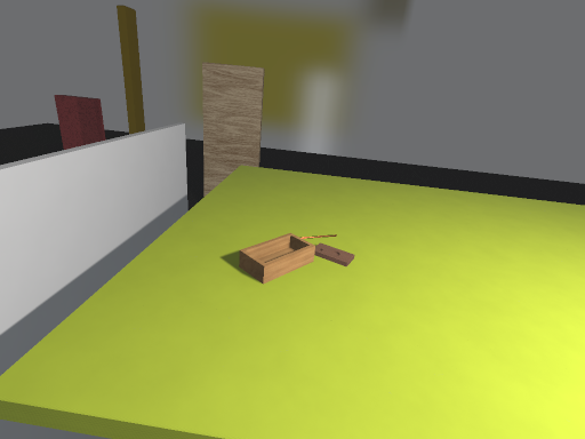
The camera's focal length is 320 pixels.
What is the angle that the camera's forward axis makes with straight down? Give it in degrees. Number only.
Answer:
67
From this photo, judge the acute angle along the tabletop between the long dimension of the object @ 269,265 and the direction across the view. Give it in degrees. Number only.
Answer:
45
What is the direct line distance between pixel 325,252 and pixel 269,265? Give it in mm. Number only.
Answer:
133
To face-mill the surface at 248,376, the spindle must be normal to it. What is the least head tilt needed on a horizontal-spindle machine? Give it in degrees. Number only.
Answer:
90
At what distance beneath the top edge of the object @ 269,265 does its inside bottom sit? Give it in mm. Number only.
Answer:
24
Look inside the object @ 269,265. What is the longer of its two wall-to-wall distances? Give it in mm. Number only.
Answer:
98
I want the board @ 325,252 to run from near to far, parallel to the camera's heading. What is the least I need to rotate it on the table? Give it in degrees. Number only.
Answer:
61
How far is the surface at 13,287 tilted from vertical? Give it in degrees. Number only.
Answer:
0
